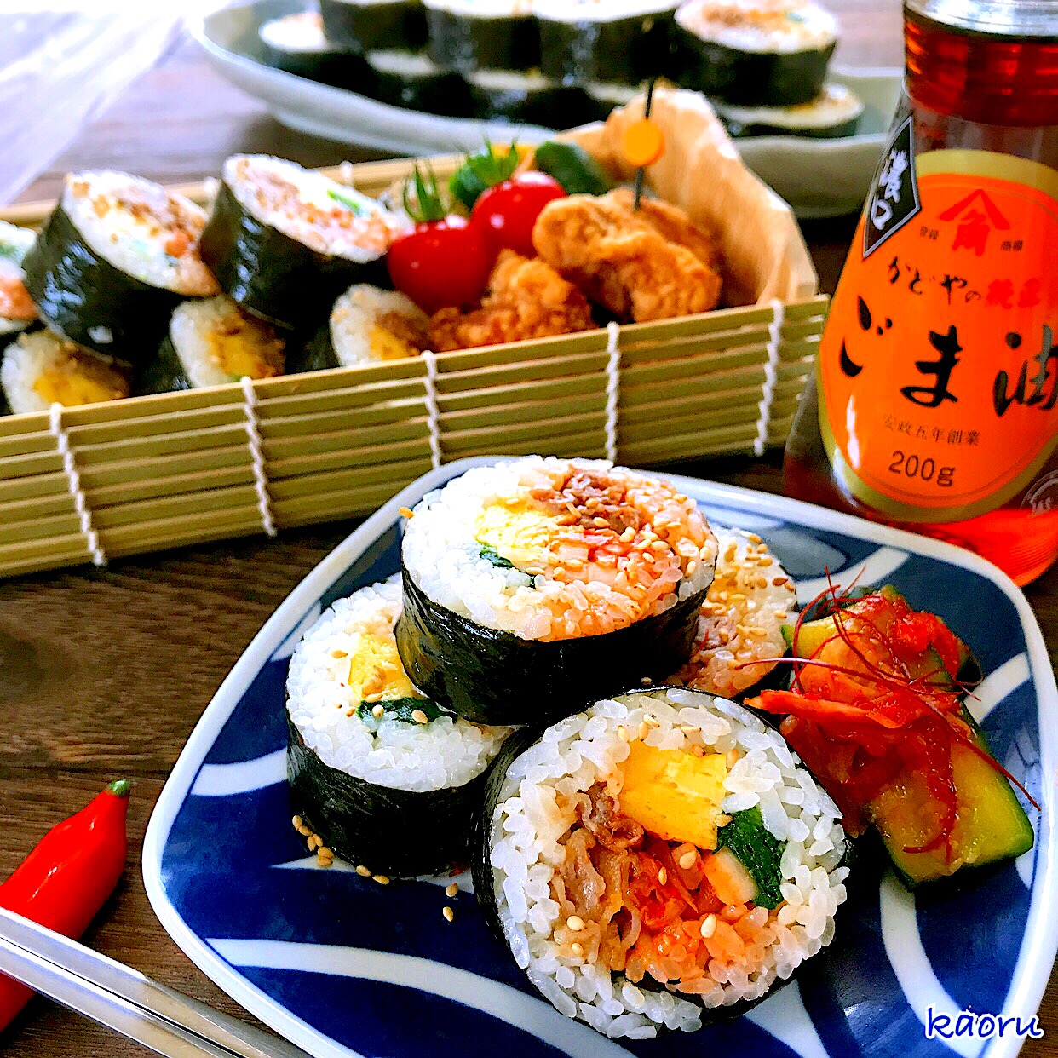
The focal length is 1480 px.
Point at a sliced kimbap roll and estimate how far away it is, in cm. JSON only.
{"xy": [658, 862], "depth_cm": 23.3}
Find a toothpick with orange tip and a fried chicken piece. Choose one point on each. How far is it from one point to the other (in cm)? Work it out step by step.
Toothpick with orange tip: at (642, 143), depth ≈ 33.9 cm
Fried chicken piece: at (629, 254), depth ≈ 33.3 cm
Difference across the image ≈ 2.7 cm
Depth difference = 33.9 - 33.3 = 0.6 cm
Distance = √(difference across the image² + depth difference²) = √(2.7² + 0.6²) = 2.8 cm
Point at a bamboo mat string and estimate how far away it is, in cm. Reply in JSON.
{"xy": [75, 484], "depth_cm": 30.7}
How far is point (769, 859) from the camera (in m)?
0.231
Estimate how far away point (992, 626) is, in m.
0.269
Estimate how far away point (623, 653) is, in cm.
24.3
